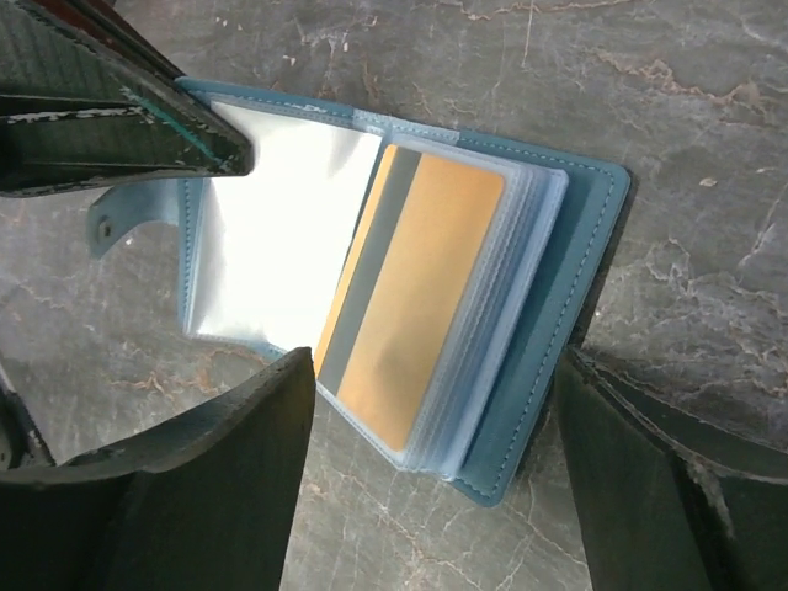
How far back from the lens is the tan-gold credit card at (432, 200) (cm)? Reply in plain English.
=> 16.1 cm, roughly.
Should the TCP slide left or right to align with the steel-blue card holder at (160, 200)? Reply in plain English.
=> Left, judging by the image.
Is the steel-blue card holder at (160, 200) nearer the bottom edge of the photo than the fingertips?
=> No.
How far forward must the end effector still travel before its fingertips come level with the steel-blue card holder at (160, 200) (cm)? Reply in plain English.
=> Looks like 7.1 cm.
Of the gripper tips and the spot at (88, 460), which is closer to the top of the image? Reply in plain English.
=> The gripper tips are nearer the top of the image than the spot at (88, 460).
